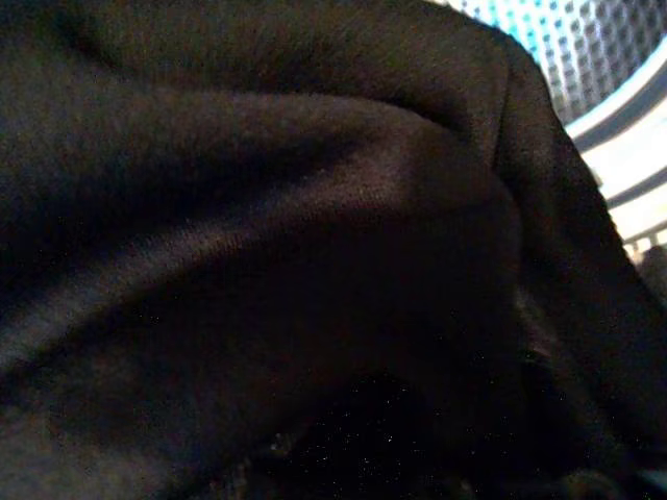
Pixel (399, 63) is less than 34 mm from camera, true?
A. No B. Yes
-> A.
Where along the depth axis is pixel (196, 71), counting from the camera?
A. 30 mm B. 59 mm
-> B.
the depth at pixel (613, 97)?
A. 698 mm B. 349 mm
-> B.
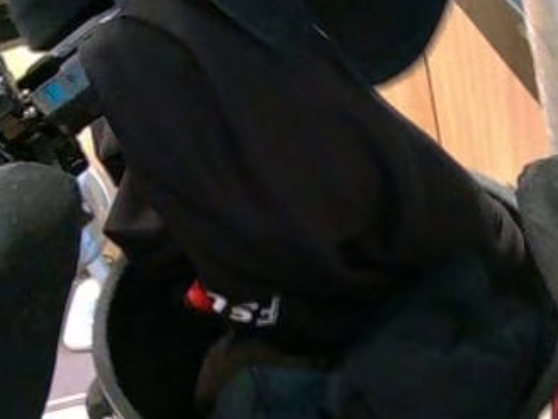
Pixel (336, 316) is less than 810 mm from camera, true?
A. No B. Yes
-> B.
Where along the depth axis is pixel (557, 387), counting from the camera?
A. 307 mm B. 564 mm
-> A.
the depth at pixel (280, 167)?
A. 304 mm B. 483 mm C. 1220 mm D. 768 mm
-> A.
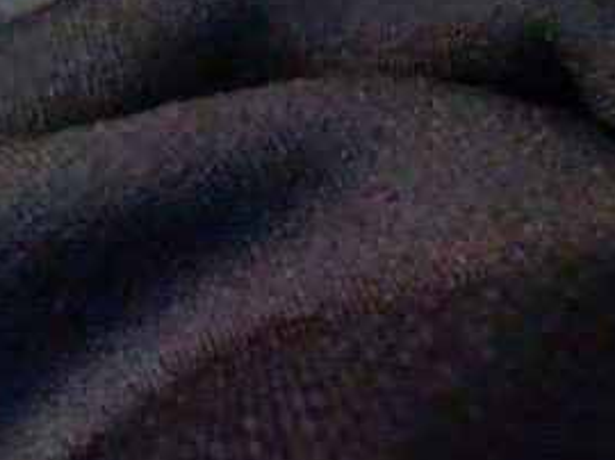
Pixel (112, 190) is less than 40 mm from camera, true?
A. No B. Yes
-> A.
Where along the depth axis is pixel (265, 290), counting from the camera?
A. 120 mm B. 61 mm C. 235 mm D. 31 mm
-> B.
the depth at pixel (436, 190)?
A. 121 mm B. 31 mm C. 61 mm D. 239 mm
-> C.
